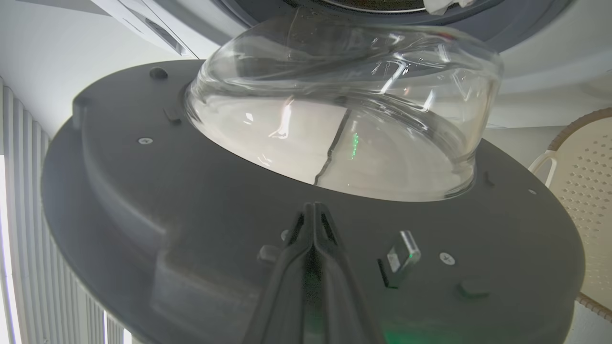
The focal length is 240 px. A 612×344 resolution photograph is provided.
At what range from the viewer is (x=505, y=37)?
0.834 ft

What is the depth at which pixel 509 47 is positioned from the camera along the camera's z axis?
0.250 metres

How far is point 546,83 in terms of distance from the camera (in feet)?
0.917
